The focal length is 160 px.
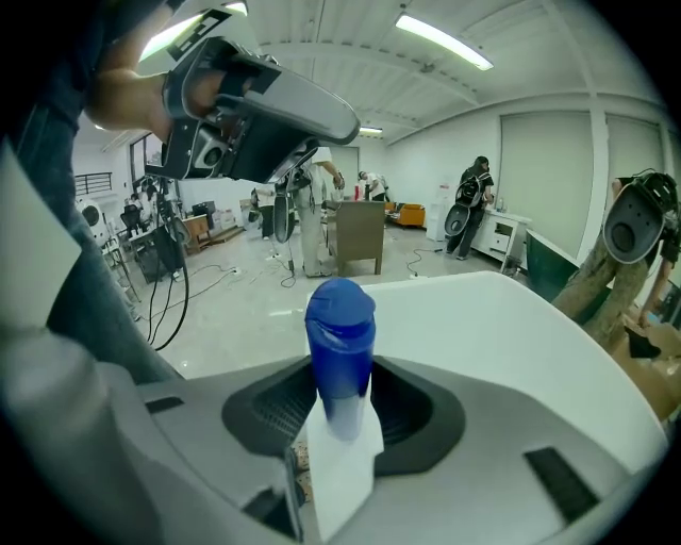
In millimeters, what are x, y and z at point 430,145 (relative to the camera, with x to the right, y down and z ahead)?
(2204, -3272, 3092)

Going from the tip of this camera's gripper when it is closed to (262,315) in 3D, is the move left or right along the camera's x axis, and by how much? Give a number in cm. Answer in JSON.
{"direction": "left", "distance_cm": 64.0}

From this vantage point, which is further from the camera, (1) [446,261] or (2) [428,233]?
(2) [428,233]

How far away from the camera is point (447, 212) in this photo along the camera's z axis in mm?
2822

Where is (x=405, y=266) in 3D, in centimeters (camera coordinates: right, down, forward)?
(82.7, -11.4, 202.0)

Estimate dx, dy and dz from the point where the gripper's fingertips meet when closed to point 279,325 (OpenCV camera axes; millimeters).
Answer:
(-460, 315, 1008)

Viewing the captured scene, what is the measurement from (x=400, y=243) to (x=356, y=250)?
1689 millimetres

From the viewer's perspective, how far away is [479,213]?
192.4 cm

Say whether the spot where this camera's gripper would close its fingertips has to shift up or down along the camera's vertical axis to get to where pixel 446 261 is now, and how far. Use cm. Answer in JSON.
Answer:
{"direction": "up", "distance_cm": 26.3}

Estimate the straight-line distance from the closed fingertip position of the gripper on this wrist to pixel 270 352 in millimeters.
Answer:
1004

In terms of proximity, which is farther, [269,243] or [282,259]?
[269,243]

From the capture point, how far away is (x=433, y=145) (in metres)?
3.006

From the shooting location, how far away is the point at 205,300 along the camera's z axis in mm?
1331

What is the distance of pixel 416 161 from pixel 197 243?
586.6cm

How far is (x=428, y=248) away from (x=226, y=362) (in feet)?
10.247

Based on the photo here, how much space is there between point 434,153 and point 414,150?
850 millimetres

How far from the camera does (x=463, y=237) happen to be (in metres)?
2.150

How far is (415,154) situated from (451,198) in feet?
7.063

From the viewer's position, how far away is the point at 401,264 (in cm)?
207.7

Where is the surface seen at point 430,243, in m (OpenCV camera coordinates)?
(1.782, -0.654, 3.003)

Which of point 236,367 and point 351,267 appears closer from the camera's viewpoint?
point 236,367

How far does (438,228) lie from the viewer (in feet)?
9.909

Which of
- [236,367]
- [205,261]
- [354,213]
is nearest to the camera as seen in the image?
[236,367]

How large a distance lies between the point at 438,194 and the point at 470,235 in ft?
4.255

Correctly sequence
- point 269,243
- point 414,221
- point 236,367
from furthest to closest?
point 414,221 → point 269,243 → point 236,367

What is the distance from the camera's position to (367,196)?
167.8cm

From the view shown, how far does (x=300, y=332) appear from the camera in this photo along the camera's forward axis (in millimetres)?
1060
